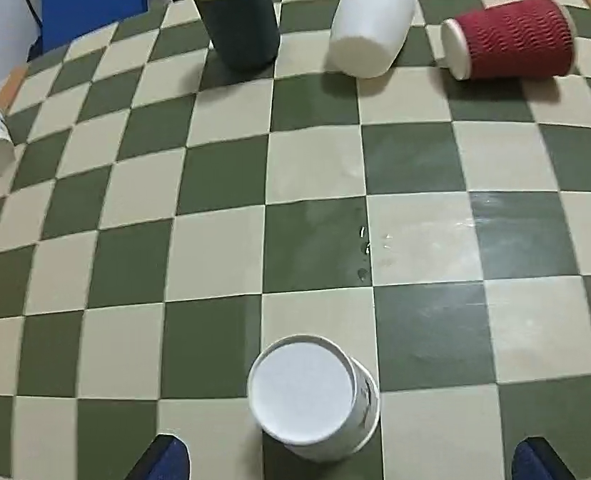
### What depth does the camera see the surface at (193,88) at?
Depth: 47.0 cm.

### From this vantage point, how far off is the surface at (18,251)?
Maybe 43.0 cm.

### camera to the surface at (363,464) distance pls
Close to 27.4 cm.

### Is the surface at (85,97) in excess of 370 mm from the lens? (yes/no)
Yes.

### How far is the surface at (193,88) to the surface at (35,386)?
Around 35.1 cm.

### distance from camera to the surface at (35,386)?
The camera is 35.4 cm from the surface at (35,386).

